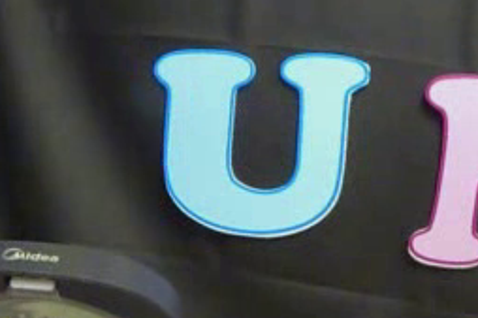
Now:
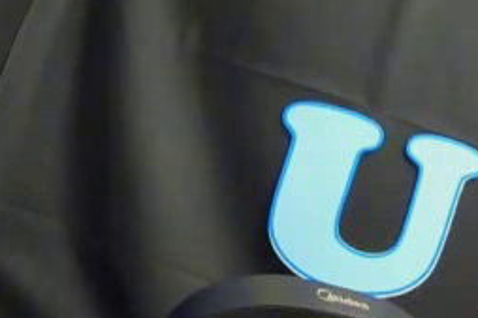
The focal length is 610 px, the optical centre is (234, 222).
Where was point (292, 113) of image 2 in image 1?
[163, 67]
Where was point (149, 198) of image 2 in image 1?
[54, 181]
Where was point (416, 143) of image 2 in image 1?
[291, 66]
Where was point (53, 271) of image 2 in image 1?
out of view
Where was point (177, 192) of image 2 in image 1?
[78, 170]
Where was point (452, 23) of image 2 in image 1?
out of view
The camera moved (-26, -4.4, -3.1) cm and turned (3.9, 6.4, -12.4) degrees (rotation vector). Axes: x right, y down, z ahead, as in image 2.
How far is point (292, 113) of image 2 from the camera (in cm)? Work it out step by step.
Match in image 1: (163, 67)
Lens distortion: too large to triangulate
Depth ≈ 99.6 cm
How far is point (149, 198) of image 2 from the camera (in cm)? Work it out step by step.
Match in image 1: (54, 181)
Lens distortion: too large to triangulate
Depth ≈ 100.8 cm
